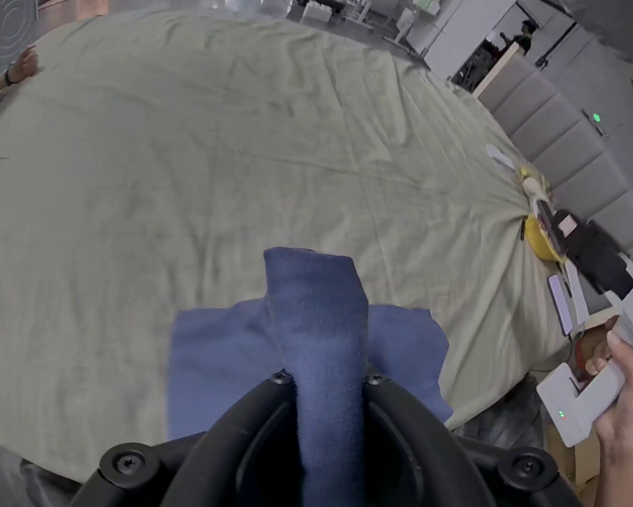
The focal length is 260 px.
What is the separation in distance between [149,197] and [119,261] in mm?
77

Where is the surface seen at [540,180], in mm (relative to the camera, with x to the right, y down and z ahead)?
(709, -233, 586)

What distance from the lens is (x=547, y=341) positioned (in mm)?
379

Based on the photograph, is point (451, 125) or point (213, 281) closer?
point (213, 281)

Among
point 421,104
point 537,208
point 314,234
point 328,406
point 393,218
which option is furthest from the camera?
point 421,104

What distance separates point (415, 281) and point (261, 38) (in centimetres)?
68.0

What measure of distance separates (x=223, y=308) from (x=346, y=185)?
0.23 meters

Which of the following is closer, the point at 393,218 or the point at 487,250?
the point at 393,218

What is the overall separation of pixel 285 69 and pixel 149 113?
0.30m

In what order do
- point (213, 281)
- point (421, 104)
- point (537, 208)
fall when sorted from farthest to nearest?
point (421, 104) > point (537, 208) > point (213, 281)

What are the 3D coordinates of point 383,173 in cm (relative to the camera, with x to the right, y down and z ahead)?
(10.7, -12.9, 39.0)

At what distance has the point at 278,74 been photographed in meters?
0.43

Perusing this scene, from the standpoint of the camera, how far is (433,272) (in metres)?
0.34

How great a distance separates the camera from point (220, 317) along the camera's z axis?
21.2 cm

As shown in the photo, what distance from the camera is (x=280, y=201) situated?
0.973 ft

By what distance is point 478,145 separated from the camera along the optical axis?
62.7 centimetres

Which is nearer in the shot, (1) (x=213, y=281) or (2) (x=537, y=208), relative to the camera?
(1) (x=213, y=281)

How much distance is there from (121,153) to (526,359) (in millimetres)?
705

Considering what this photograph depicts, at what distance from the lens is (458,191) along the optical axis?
459 millimetres

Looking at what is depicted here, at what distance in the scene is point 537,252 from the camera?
19.65 inches

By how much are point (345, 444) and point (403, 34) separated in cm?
439.6

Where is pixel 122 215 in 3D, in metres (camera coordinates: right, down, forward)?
(-0.206, -0.039, 0.222)

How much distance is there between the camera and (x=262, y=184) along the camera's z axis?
29.9 cm
